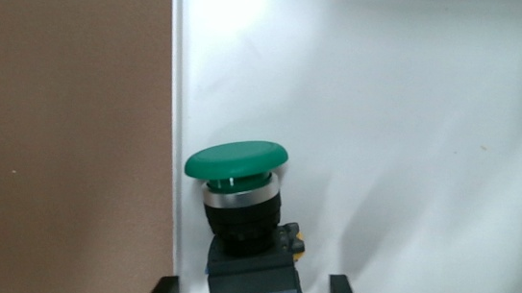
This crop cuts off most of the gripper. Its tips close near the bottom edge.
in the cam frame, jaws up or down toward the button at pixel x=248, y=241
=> up
